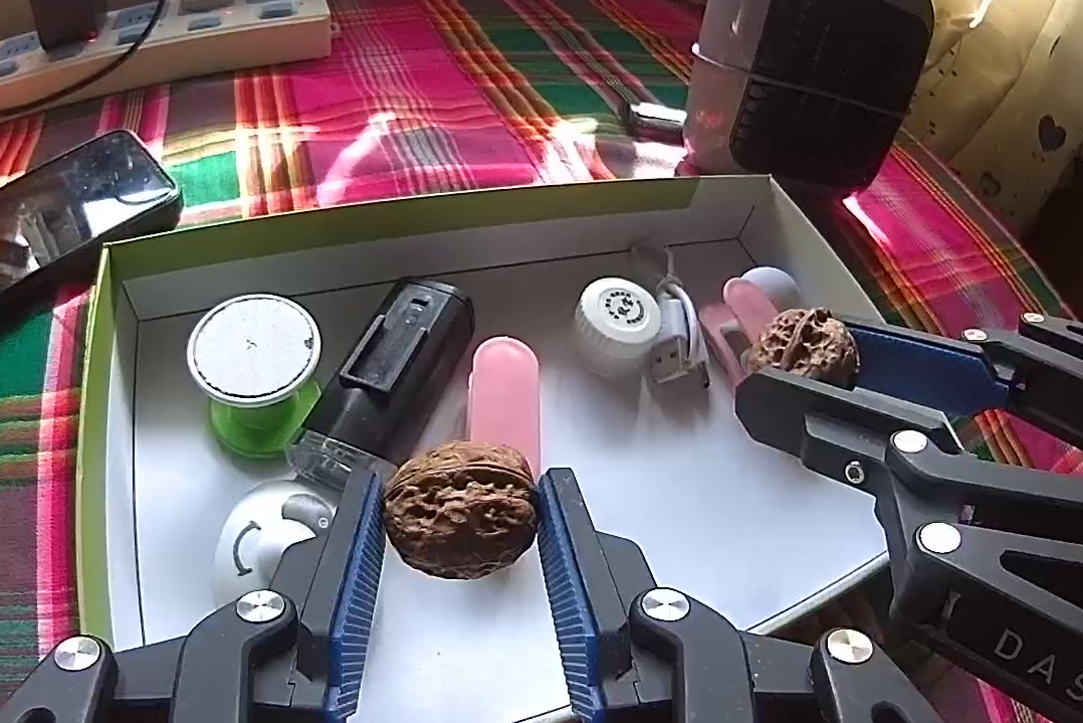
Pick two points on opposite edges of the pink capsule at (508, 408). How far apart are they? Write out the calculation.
True span ≈ 1.9 cm
Endpoints: (467, 410), (540, 408)
Span in the image = √((540 - 467)² + (410 - 408)²) = 73 px
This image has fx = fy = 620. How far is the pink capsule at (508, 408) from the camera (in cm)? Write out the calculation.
Depth = focal length · true span / span in the image = 620 · 1.9 / 73 = 16.1 cm
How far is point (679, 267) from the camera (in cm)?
22.7
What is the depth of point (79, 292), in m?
0.193
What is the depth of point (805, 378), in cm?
12.2
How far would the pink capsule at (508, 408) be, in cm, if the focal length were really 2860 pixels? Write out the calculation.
Depth = focal length · true span / span in the image = 2860 · 1.9 / 73 = 74.4 cm
